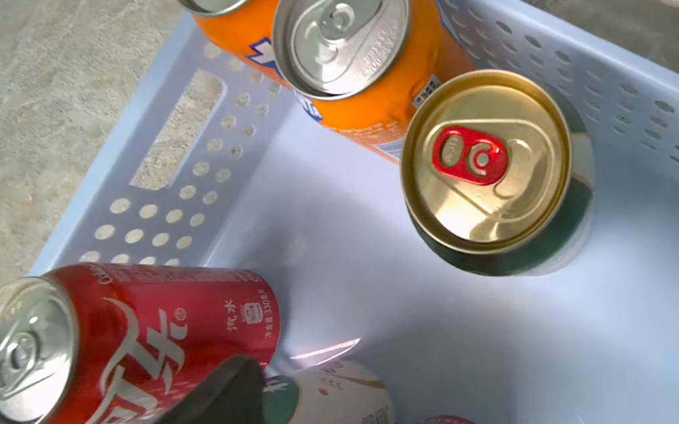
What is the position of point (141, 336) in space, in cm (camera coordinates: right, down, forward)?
(-7.6, 4.7, 21.7)

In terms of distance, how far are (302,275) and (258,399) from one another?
189 mm

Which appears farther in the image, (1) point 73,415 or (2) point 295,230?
(2) point 295,230

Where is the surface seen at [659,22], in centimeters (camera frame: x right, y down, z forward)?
(17.8, -10.1, 21.1)

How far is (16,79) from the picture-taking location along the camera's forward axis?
0.470 m

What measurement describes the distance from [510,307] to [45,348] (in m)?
0.193

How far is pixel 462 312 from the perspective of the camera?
0.232 m

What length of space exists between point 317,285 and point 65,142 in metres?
0.258

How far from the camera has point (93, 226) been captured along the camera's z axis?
0.276 m

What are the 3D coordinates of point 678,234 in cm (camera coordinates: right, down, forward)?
(16.2, 1.1, 18.2)

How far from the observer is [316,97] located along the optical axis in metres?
0.172

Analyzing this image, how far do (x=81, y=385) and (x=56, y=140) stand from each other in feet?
0.916

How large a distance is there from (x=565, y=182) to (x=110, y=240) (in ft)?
0.805

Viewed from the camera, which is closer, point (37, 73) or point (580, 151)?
point (580, 151)

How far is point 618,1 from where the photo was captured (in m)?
0.225

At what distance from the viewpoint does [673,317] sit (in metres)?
0.179

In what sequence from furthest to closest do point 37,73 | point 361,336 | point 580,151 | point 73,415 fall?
1. point 37,73
2. point 361,336
3. point 73,415
4. point 580,151

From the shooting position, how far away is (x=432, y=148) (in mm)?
146

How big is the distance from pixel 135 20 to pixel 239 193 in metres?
0.190

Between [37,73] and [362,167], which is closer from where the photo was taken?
[362,167]

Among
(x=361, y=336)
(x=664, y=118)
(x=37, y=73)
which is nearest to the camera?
(x=664, y=118)

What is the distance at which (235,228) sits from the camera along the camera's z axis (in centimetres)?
31.8

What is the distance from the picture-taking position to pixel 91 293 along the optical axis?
21.1 cm
